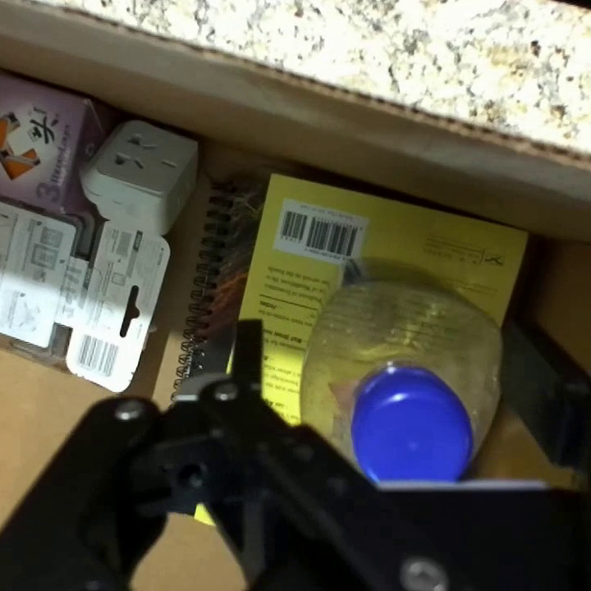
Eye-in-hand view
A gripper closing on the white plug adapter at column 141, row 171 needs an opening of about 5.6cm.
